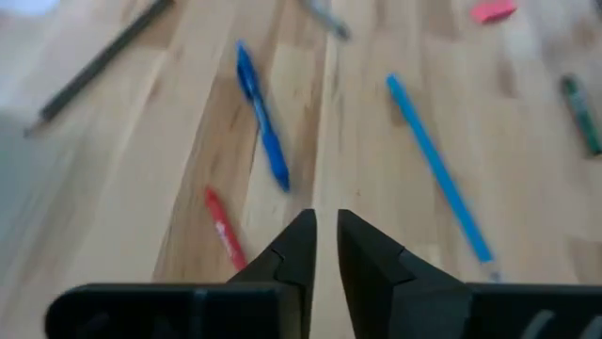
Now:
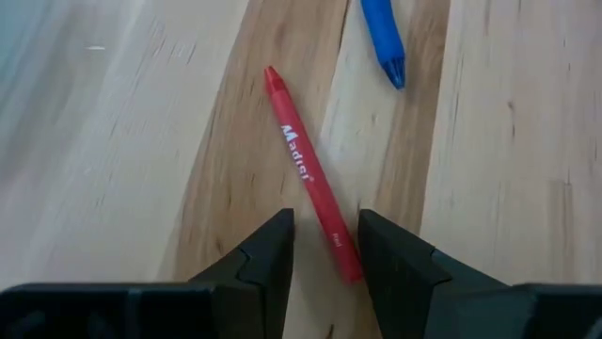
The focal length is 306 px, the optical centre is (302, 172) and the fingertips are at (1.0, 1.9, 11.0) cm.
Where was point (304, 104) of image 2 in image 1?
[230, 206]
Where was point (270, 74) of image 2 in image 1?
[207, 193]
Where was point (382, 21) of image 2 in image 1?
[275, 152]
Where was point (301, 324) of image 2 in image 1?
out of view
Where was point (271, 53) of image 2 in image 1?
[208, 176]
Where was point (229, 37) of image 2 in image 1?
[181, 167]
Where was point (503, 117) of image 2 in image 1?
[354, 201]
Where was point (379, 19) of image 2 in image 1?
[273, 151]
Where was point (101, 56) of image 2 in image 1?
[100, 176]
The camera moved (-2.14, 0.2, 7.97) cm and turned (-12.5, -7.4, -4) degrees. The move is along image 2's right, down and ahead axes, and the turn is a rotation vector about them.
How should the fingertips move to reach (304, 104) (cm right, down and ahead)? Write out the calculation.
Same point in image 1: (230, 206)
Lens distortion: small
Without the rotation = (230, 206) rotated by (12.5, 7.4, 4) degrees = (271, 135)
Shift in x = 271 - 304 = -33 px
Pixels from centre = 271 - 302 = -31 px
Depth = (focal length * move right - pixels from centre * move ahead) / shift = (306 * (-2.14) - (-31) * 7.97) / (-33) = (-654.84 - (-247.07)) / (-33) = -407.77 / (-33) = 12.4 cm
Right of the camera = (x - centre x) * depth / focal length = (304 - 302) * 12.4 / 306 = 0.1 cm
Down from the camera = (y - centre y) * depth / focal length = (104 - 172) * 12.4 / 306 = -2.8 cm
Offset = (right, down, depth) - fingertips = (0.1, -2.8, 12.4) - (1.0, 1.9, 11.0) = (-0.9, -4.7, 1.4) cm
Would closing now pinch that exact spot? no
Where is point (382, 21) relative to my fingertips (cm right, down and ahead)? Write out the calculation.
Same point in image 1: (275, 152)
Lens distortion: small
Without the rotation = (275, 152) rotated by (12.5, 7.4, 4) degrees = (318, 82)
Shift in x = 318 - 382 = -64 px
Pixels from centre = 318 - 302 = 16 px
Depth = (focal length * move right - pixels from centre * move ahead) / shift = (306 * (-2.14) - 16 * 7.97) / (-64) = (-654.84 - 127.52) / (-64) = -782.36 / (-64) = 12.2 cm
Right of the camera = (x - centre x) * depth / focal length = (382 - 302) * 12.2 / 306 = 3.2 cm
Down from the camera = (y - centre y) * depth / focal length = (21 - 172) * 12.2 / 306 = -6.0 cm
Offset = (right, down, depth) - fingertips = (3.2, -6.0, 12.2) - (1.0, 1.9, 11.0) = (2.2, -7.9, 1.2) cm
Would closing now pinch that exact spot? no
